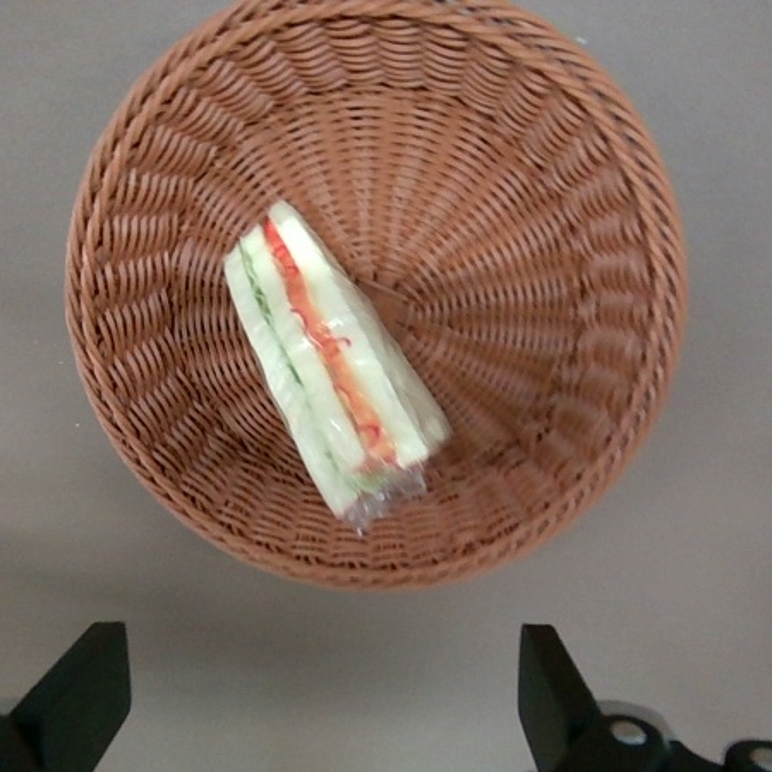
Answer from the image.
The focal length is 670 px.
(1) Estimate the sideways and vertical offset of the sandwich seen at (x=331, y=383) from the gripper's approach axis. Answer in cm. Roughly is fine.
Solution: left 1 centimeter, up 5 centimeters
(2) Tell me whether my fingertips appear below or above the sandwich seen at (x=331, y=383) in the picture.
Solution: below
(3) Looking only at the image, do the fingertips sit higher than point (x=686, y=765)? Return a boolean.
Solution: true
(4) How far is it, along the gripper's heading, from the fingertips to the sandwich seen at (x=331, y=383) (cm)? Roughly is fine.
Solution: 13 centimeters
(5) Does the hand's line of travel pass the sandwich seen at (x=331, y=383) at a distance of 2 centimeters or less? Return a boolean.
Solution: false
